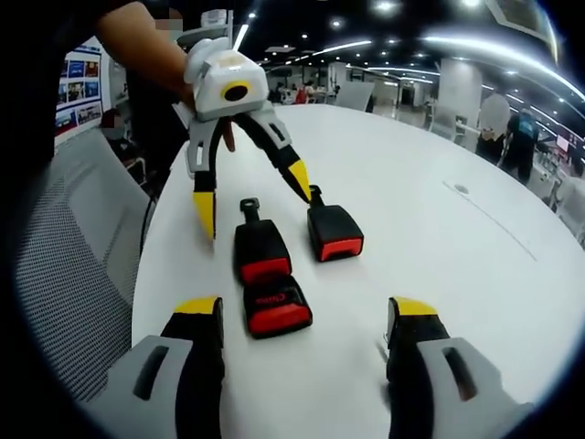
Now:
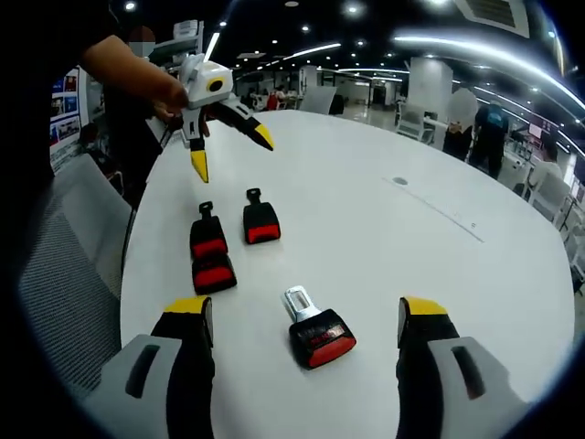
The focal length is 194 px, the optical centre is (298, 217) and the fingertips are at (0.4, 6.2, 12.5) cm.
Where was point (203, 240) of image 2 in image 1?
[254, 257]
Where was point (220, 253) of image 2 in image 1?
[284, 278]
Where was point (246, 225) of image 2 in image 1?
[315, 236]
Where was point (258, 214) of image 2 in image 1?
[330, 222]
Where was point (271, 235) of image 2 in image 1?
[350, 251]
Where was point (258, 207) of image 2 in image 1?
[326, 211]
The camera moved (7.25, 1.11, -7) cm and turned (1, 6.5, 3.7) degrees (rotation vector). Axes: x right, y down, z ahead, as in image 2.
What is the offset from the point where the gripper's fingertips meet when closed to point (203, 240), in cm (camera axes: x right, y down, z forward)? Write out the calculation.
Same point in image 1: (254, 257)
Lens distortion: too large to triangulate
Depth ~ 23.8 cm
Right of the camera ~ -12.9 cm
Down from the camera ~ 3.1 cm
Offset = (right, down, depth) - fingertips = (-12.9, 3.1, 23.8) - (0.4, 6.2, 12.5) = (-13.3, -3.1, 11.3) cm
Would the fingertips close on that exact spot? no
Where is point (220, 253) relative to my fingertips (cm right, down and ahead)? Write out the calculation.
Same point in image 1: (284, 278)
Lens distortion: too large to triangulate
Depth ~ 23.4 cm
Right of the camera ~ -10.1 cm
Down from the camera ~ 4.7 cm
Offset = (right, down, depth) - fingertips = (-10.1, 4.7, 23.4) - (0.4, 6.2, 12.5) = (-10.5, -1.5, 10.9) cm
Would the fingertips close on that exact spot? no
